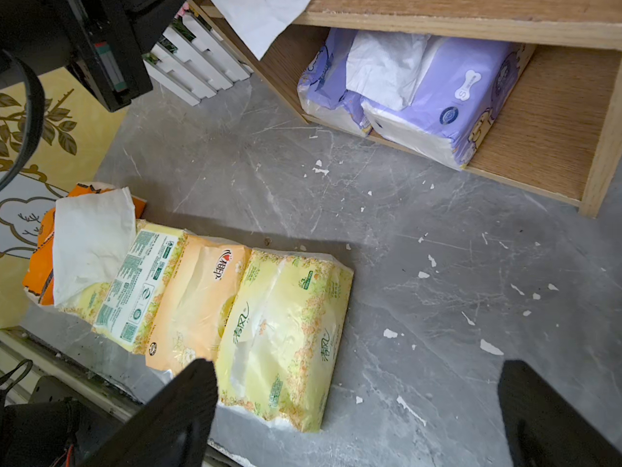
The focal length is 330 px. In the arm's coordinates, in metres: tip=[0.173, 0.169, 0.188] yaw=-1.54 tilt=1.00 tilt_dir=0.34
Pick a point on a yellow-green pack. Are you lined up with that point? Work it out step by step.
Yellow-green pack: at (274, 365)
Spot straight below the gripper: (461, 372)
Offset right in the image ~ -0.131 m
Offset up in the image ~ 0.003 m
Image right, in the arm's axes = (cos(yaw), sin(yaw)) = (cos(-1.54), sin(-1.54)) = (0.031, -1.000)
Image up, in the arm's axes = (-sin(yaw), cos(yaw)) = (1.000, 0.031)
Move = offset right * image right + offset up * image up = -0.131 * (0.031, -1.000) + 0.003 * (1.000, 0.031) = (-0.001, 0.131) m
Target = tip + move = (0.173, 0.169) + (-0.001, 0.131) = (0.172, 0.300) m
Length of the move = sqrt((-0.001)**2 + 0.131**2) = 0.131 m
Lined up (within 0.02 m)? 0.131 >= 0.02, so no
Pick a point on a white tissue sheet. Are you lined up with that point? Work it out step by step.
White tissue sheet: at (95, 220)
Spot straight below the gripper: (461, 372)
Offset right in the image ~ -0.397 m
Offset up in the image ~ 0.146 m
Image right, in the arm's axes = (cos(yaw), sin(yaw)) = (cos(-1.54), sin(-1.54)) = (0.031, -1.000)
Image up, in the arm's axes = (-sin(yaw), cos(yaw)) = (1.000, 0.031)
Move = offset right * image right + offset up * image up = -0.397 * (0.031, -1.000) + 0.146 * (1.000, 0.031) = (0.134, 0.402) m
Target = tip + move = (0.173, 0.169) + (0.134, 0.402) = (0.307, 0.571) m
Length of the move = sqrt(0.134**2 + 0.402**2) = 0.424 m
Lined up (within 0.02 m)? 0.424 >= 0.02, so no
